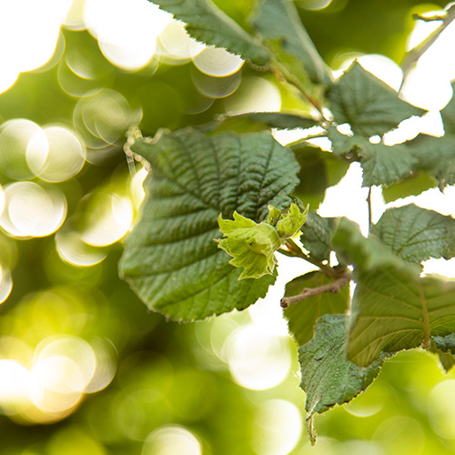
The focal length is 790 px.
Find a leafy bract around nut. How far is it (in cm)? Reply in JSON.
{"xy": [258, 239], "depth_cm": 33.4}
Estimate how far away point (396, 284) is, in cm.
31.1
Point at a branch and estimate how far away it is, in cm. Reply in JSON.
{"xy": [318, 290], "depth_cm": 37.6}
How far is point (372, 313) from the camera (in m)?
0.316
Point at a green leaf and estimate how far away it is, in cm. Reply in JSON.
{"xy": [193, 216], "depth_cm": 38.6}
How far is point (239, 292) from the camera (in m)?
0.373
